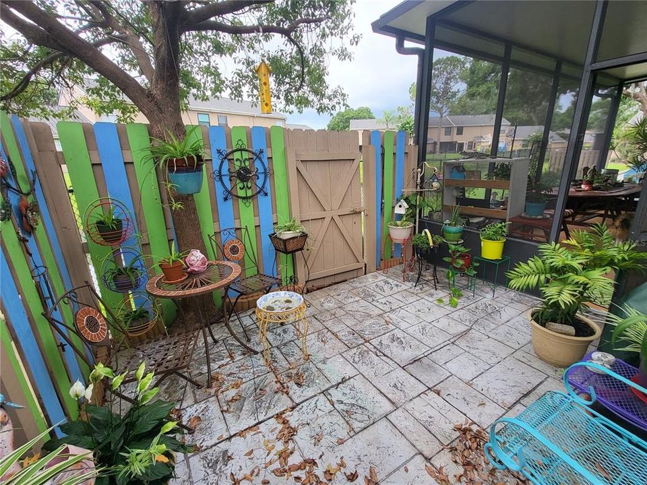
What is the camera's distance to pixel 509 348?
2.45m

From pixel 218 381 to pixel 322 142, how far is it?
272 centimetres

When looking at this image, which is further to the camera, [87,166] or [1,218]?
[87,166]

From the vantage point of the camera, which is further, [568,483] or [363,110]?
[363,110]

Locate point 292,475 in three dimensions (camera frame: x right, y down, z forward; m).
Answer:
(-0.17, 1.26, 1.52)

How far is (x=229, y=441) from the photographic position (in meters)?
1.72

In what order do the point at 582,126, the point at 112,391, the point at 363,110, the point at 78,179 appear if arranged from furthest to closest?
the point at 363,110
the point at 582,126
the point at 78,179
the point at 112,391

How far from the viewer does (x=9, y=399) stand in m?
1.18

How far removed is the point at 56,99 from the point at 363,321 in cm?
525

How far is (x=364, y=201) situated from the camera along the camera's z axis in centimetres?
391

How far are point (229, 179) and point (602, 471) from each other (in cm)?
331

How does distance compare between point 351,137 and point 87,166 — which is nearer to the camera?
point 87,166

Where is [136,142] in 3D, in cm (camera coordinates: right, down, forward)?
(-161, -86, 243)

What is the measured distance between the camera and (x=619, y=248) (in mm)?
2023

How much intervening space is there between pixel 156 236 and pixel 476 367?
3.01 m

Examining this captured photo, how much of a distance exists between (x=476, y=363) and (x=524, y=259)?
1650 mm

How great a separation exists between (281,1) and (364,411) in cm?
448

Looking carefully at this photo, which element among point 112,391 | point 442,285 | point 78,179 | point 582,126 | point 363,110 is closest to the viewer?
point 112,391

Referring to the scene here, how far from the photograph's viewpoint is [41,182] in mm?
2066

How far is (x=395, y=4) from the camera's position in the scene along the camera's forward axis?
3617mm

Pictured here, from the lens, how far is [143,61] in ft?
10.9

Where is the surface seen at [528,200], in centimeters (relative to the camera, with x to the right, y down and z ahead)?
(245, -50, 337)

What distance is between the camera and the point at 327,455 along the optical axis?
1622 millimetres
